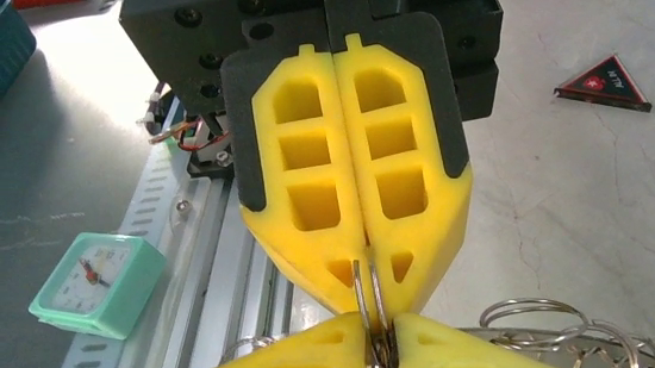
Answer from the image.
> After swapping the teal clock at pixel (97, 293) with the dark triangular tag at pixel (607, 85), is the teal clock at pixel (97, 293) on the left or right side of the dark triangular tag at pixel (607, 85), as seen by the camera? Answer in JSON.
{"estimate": "right"}
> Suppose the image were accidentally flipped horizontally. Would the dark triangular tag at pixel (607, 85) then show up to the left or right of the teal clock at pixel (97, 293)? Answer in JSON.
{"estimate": "left"}
